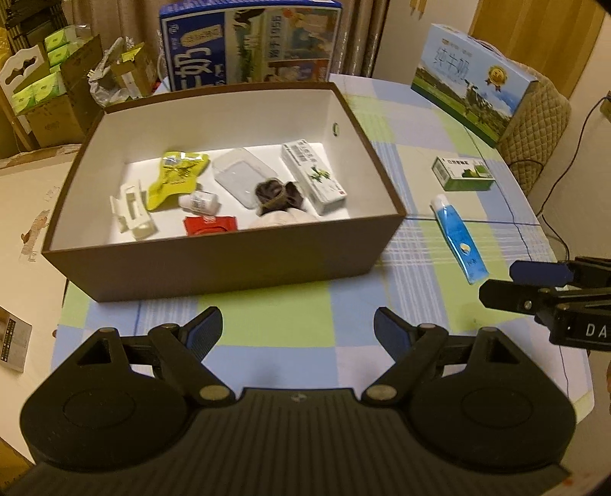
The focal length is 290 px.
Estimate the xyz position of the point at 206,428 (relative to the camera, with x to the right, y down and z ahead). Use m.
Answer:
(-0.019, 0.038, 0.047)

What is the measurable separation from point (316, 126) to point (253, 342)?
0.33 m

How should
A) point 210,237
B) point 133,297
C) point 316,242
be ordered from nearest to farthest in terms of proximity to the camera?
point 210,237 → point 316,242 → point 133,297

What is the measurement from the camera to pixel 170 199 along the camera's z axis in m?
0.37

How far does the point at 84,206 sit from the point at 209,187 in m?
0.18

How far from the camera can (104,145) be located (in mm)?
322

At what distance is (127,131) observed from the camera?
0.35 m

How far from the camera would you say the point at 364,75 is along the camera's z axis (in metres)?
1.38

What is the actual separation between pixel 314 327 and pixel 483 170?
41.9cm

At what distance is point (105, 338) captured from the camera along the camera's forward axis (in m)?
0.07

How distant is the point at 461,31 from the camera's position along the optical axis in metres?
0.48

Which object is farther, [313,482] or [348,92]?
[348,92]

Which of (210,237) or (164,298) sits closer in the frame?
(210,237)

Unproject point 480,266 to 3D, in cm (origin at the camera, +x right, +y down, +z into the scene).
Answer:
(26.6, 3.7, 35.5)

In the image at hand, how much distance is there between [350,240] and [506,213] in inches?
15.08

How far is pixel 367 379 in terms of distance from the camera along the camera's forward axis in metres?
0.27

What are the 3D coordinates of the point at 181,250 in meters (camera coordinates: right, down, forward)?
(-0.096, 0.008, 0.221)

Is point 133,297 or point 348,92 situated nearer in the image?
point 133,297

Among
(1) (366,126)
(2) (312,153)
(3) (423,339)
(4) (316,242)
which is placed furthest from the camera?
(1) (366,126)

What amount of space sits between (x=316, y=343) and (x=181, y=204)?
24.1 cm

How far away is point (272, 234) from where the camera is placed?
0.736 ft

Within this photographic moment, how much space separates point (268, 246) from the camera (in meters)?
0.24

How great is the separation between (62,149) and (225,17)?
40.10 inches
